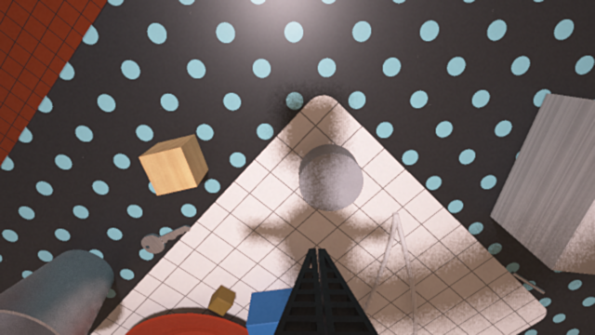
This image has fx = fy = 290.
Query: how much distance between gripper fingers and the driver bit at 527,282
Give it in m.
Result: 0.303 m
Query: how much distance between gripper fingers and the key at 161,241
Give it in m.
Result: 0.205 m
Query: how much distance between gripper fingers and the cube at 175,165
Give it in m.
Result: 0.137 m
